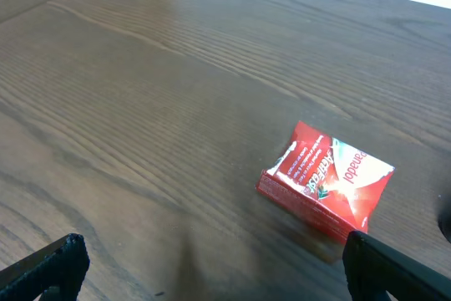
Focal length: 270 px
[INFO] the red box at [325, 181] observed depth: 20.3 cm
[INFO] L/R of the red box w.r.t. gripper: right
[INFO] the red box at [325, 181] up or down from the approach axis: down
